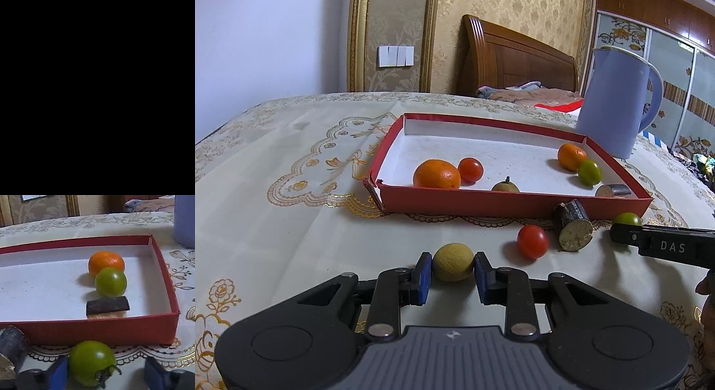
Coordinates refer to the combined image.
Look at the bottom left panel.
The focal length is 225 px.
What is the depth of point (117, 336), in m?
0.179
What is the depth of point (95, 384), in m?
0.149
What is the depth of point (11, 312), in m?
0.248
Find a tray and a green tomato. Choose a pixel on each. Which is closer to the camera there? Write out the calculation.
Tray: at (83, 331), depth ≈ 17.7 cm
Green tomato: at (92, 367), depth ≈ 14.5 cm
Depths: 14.5 < 17.7
Closer to the camera: green tomato
